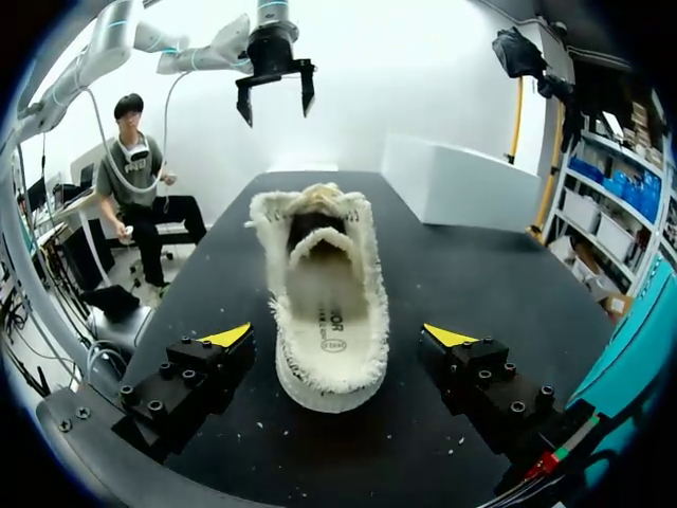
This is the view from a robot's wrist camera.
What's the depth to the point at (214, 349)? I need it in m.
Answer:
About 0.070 meters from the camera.
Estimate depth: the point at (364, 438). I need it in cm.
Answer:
Maybe 10.3 centimeters.
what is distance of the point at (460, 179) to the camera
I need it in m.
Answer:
Roughly 0.333 meters from the viewpoint.
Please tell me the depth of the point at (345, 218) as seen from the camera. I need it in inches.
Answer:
Roughly 8.2 inches from the viewpoint.
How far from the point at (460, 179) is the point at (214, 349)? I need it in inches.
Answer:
About 15.8 inches.
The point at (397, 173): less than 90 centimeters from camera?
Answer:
Yep
